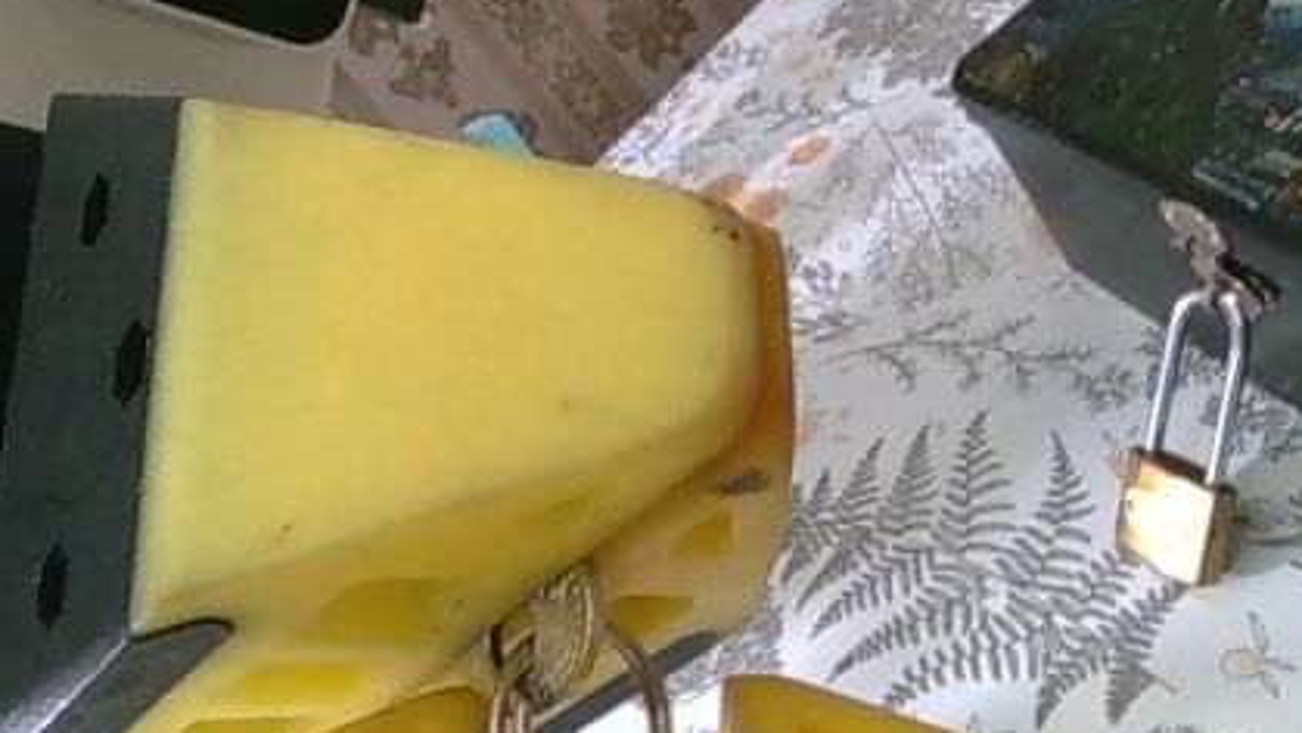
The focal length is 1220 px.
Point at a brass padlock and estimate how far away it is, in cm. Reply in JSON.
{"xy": [1176, 507], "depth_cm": 30.2}
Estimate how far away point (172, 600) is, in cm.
6.9
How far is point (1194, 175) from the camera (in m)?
0.285
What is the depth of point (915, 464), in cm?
39.7
